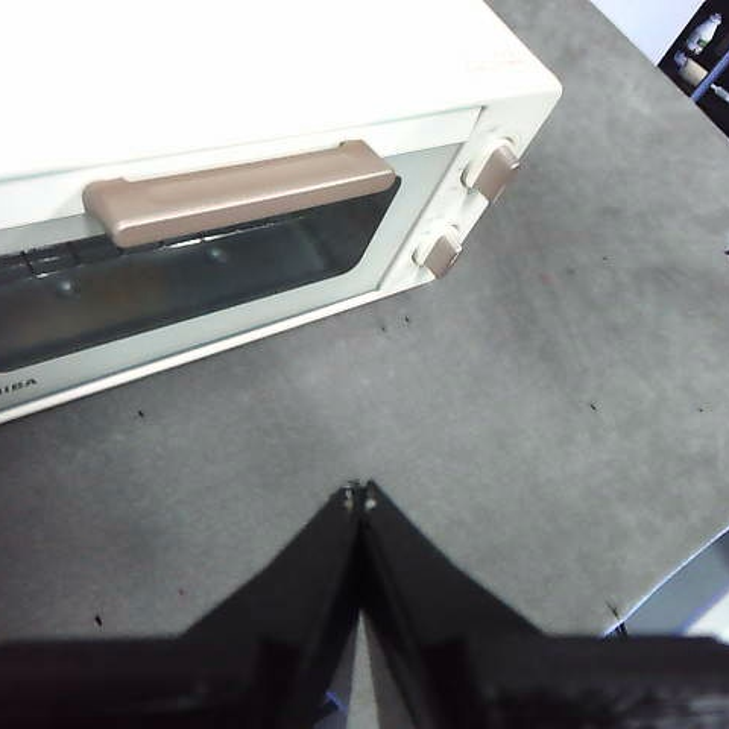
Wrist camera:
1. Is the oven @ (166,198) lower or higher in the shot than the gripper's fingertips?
Higher.
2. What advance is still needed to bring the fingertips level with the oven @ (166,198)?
16.0 centimeters.
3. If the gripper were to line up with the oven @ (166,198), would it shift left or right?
Left.
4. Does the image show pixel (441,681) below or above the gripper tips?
Below.
